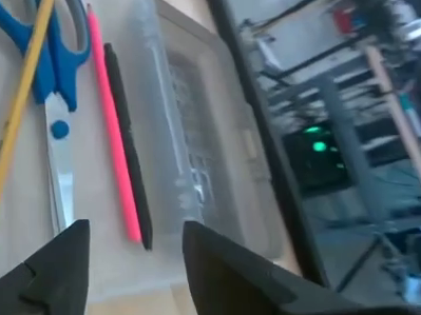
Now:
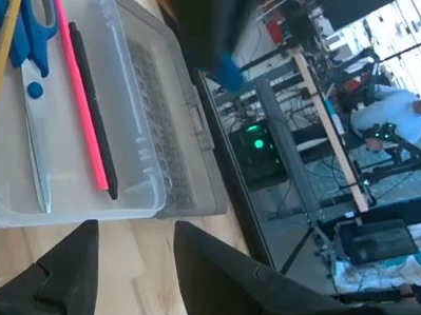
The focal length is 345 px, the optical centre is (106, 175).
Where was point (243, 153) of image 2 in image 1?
[299, 157]
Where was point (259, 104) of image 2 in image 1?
[321, 103]
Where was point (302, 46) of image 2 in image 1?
[375, 37]
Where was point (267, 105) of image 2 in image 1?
[331, 108]
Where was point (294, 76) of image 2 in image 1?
[365, 72]
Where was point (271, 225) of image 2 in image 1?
[328, 236]
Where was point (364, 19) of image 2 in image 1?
out of view
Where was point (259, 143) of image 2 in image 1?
[318, 146]
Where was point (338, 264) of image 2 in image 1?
[410, 281]
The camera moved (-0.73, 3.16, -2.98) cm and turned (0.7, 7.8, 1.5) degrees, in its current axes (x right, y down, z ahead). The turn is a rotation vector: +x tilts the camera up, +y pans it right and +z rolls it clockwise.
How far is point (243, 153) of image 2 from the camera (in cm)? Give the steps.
In image 1: (299, 157)
Lens distortion: small
With the camera's turn undone = (299, 157) rotated by (-0.7, -7.8, -1.5) degrees = (241, 158)
Parallax in y = 158 - 153 = 5 px, too small to triangulate
Depth ≈ 260.1 cm
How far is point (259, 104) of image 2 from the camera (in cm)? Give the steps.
In image 1: (321, 103)
Lens distortion: small
With the camera's turn undone = (321, 103) rotated by (-0.7, -7.8, -1.5) degrees = (258, 108)
Parallax in y = 108 - 104 = 4 px, too small to triangulate
Depth ≈ 272.3 cm
